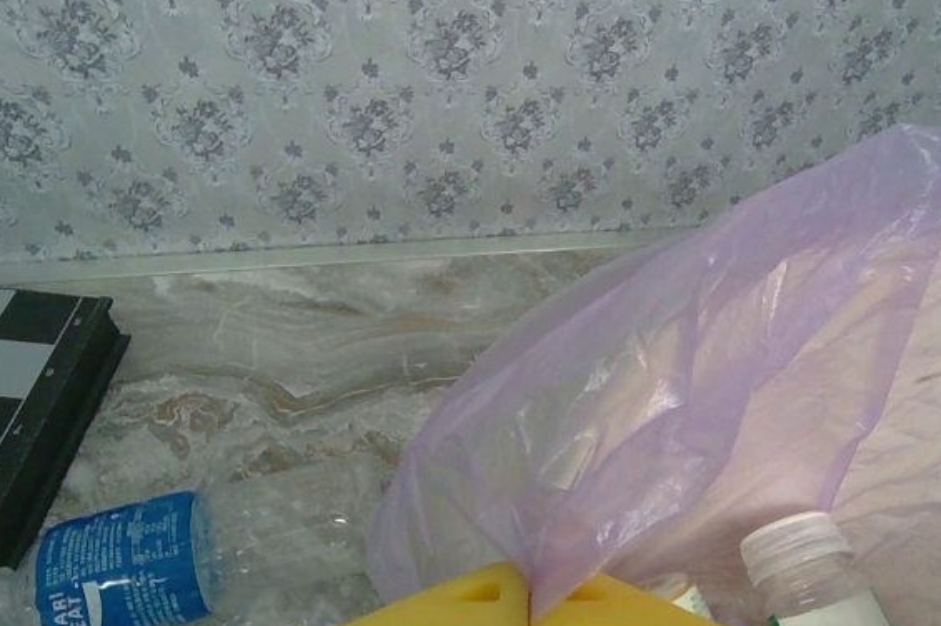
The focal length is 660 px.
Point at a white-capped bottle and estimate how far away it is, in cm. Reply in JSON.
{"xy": [172, 558], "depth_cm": 31.5}
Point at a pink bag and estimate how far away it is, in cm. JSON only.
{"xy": [687, 398], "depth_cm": 8.5}
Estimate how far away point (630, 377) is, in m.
0.08
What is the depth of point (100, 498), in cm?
38.7
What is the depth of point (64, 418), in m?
0.39
